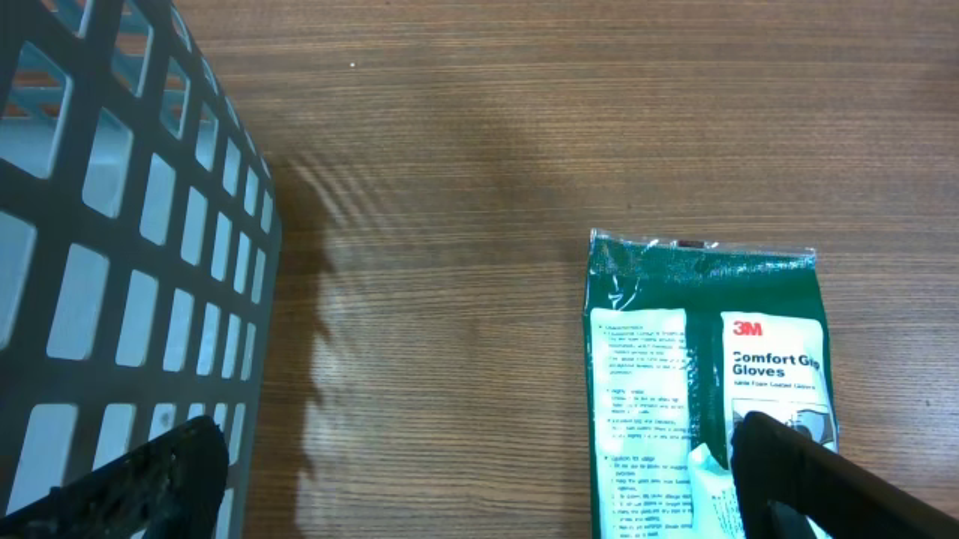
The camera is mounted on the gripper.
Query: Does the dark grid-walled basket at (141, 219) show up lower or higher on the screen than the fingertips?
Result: higher
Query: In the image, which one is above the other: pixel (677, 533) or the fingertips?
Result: the fingertips
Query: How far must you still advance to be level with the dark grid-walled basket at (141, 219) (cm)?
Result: 6.5
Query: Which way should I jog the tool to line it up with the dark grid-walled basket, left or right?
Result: left
